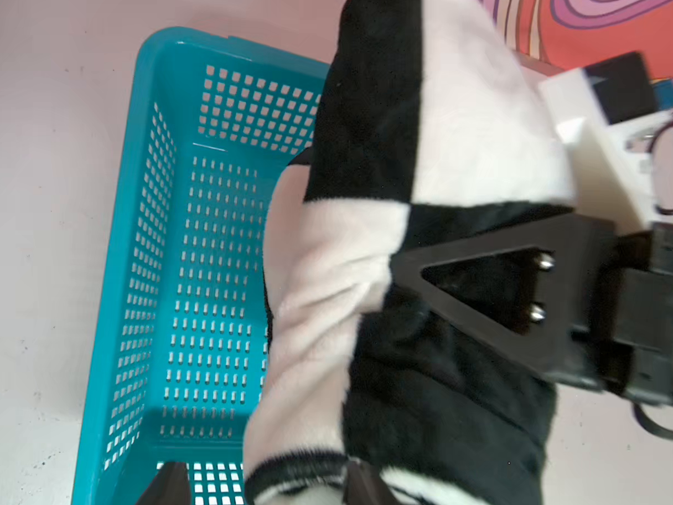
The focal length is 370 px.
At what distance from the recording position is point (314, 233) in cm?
18.4

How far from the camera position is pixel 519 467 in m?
0.16

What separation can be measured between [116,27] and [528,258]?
401 millimetres

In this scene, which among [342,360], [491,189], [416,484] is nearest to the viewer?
[416,484]

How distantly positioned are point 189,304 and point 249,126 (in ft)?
0.55

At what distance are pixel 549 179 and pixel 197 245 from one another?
0.906ft

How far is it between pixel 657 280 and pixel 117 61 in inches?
16.51

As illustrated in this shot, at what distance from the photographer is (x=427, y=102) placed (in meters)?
0.18

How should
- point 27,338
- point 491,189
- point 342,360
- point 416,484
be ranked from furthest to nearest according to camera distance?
point 27,338
point 491,189
point 342,360
point 416,484

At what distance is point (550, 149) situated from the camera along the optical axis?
0.20 m

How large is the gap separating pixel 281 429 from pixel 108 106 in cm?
33.2

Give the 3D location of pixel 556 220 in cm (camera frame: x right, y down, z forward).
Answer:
(9.3, -1.2, 18.6)

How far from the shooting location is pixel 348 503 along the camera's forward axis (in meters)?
0.09

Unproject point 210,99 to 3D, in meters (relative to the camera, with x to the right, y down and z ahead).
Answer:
(-0.109, -0.122, 0.309)

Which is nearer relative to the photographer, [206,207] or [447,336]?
[447,336]

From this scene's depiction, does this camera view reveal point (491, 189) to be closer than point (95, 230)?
Yes

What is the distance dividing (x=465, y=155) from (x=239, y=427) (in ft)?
0.96

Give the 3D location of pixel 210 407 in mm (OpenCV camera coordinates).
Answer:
(-120, 138, 329)

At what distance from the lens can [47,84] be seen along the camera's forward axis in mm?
308

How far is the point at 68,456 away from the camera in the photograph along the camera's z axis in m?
0.27

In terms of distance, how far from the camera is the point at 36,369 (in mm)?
270

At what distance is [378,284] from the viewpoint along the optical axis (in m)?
0.18

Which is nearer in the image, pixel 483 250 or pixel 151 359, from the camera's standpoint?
pixel 483 250
